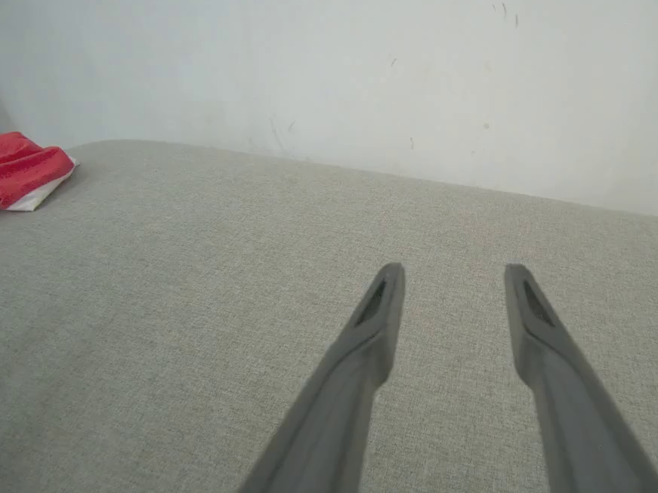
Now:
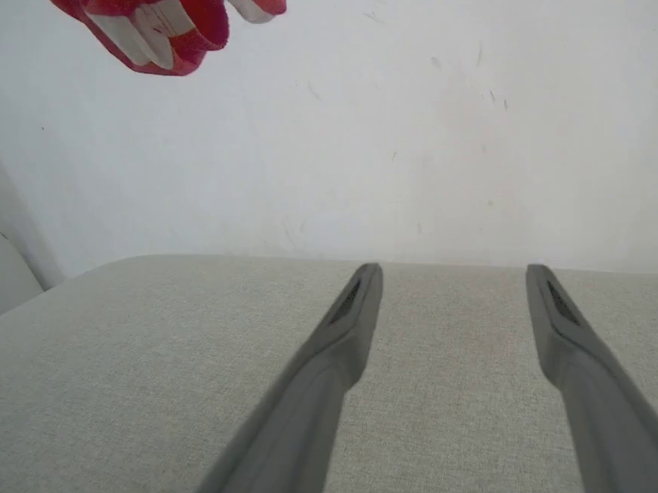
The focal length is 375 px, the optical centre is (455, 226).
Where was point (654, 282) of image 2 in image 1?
[629, 216]
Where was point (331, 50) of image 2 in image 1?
out of view
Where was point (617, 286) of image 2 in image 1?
[595, 215]
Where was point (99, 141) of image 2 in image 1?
[70, 9]
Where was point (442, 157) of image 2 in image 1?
[442, 70]
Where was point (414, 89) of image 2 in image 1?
out of view
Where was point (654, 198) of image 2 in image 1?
[643, 140]
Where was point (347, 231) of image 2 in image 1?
[336, 136]
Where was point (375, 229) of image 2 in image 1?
[366, 137]
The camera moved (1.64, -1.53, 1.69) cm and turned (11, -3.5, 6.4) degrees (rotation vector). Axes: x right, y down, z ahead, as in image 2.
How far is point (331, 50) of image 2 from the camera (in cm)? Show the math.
Match in image 1: out of view, so can't triangulate
Depth by eye ~ 54.5 cm
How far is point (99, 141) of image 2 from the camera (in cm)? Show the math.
Match in image 1: (70, 9)
Lens distortion: too large to triangulate
Depth by eye ~ 70.6 cm
